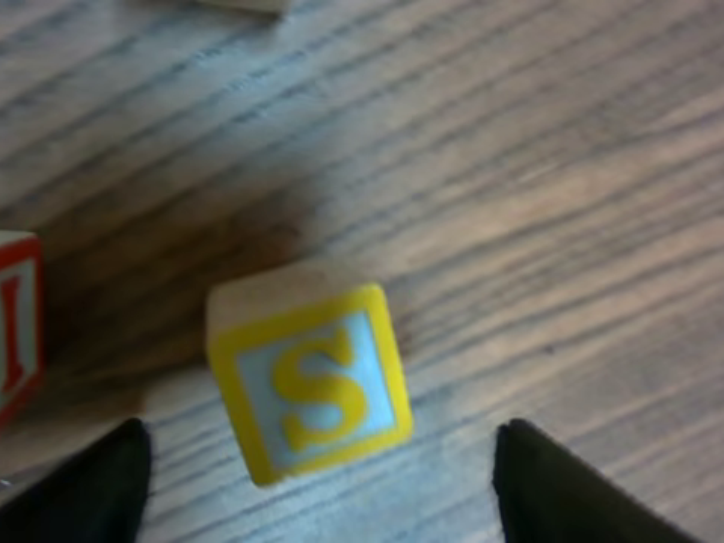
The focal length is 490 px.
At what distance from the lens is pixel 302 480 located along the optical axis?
0.118 meters

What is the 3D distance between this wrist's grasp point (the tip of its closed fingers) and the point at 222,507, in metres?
0.037

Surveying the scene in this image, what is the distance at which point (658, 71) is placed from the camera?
124 mm

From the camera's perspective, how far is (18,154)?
88 mm

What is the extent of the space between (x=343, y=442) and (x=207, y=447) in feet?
0.141

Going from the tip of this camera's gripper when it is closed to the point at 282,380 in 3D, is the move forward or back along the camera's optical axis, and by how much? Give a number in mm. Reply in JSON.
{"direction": "back", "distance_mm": 17}

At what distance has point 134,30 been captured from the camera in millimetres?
90

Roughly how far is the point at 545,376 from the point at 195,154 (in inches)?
4.03

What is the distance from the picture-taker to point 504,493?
0.303ft

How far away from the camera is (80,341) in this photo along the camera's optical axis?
97 mm

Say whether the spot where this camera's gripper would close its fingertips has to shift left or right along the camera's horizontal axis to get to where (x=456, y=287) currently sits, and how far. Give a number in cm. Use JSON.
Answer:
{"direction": "right", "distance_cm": 3.2}

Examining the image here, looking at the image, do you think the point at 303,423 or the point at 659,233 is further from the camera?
the point at 659,233

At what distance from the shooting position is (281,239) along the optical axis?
0.105 metres

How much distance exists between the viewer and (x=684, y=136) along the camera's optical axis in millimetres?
130

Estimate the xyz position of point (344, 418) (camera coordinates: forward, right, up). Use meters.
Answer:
(0.082, -0.003, -0.025)

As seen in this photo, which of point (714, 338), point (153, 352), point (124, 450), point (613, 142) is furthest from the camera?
point (714, 338)

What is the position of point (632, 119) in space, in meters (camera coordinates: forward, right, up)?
(0.125, 0.065, 0.037)

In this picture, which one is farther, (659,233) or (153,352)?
(659,233)

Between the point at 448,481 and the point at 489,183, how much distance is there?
77mm

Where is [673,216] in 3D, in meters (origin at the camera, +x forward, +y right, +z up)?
(0.134, 0.080, 0.014)

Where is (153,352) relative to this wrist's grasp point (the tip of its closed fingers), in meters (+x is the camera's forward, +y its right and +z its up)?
(0.007, -0.035, 0.017)

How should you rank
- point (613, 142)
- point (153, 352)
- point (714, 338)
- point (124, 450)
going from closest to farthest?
point (124, 450), point (153, 352), point (613, 142), point (714, 338)

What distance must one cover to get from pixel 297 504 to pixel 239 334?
6.5 centimetres

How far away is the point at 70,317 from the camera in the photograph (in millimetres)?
96

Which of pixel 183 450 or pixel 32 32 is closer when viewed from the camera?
pixel 32 32

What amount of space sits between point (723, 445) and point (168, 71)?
0.599 feet
